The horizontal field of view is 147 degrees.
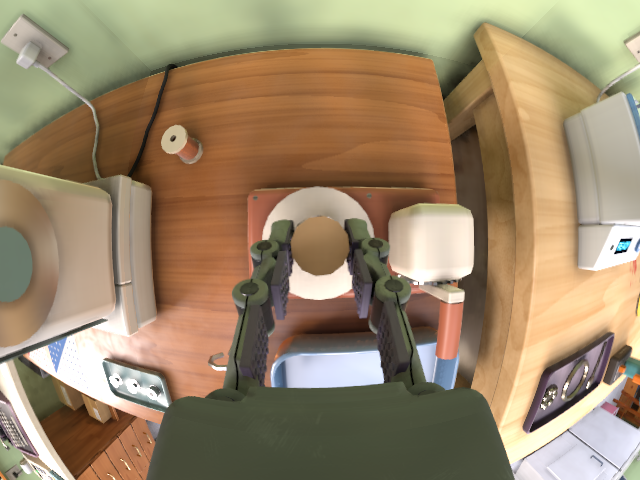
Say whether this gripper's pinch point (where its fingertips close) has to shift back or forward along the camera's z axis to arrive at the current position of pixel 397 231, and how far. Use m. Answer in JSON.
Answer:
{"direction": "forward", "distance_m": 0.059}

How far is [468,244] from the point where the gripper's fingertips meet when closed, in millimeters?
117

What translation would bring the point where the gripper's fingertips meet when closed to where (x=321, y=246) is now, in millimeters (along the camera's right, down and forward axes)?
(1, -3, -17)

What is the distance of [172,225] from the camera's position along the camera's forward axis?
10.36 inches

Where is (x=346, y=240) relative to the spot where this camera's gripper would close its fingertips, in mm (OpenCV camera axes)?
(13, -6, -17)

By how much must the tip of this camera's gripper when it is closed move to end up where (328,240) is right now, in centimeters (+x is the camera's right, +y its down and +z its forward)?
(0.4, -0.6, -1.7)

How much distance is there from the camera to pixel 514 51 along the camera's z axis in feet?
0.581

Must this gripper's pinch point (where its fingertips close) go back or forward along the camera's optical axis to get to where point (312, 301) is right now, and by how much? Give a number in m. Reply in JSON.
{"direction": "forward", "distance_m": 0.126}

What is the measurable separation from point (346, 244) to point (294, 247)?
26 mm

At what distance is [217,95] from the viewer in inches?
10.33

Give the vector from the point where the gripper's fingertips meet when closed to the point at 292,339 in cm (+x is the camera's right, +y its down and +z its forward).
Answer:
(-2.9, 9.9, 11.0)

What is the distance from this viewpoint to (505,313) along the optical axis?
0.809 ft

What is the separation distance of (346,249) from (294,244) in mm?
26

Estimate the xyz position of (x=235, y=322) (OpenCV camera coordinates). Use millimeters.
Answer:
(-97, 95, 265)

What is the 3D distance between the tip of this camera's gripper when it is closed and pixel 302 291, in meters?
0.097

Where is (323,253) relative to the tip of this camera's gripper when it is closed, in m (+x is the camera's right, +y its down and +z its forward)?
(0.002, 0.000, -0.017)

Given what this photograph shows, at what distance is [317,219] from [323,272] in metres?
0.026

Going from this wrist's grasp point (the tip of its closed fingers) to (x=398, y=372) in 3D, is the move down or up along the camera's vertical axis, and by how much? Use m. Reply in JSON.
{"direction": "down", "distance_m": 0.036}

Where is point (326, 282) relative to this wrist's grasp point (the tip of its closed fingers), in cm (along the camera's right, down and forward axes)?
(0.6, 3.3, 8.6)

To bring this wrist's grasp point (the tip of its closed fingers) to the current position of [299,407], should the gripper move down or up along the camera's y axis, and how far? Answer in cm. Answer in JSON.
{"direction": "down", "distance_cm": 2.9}
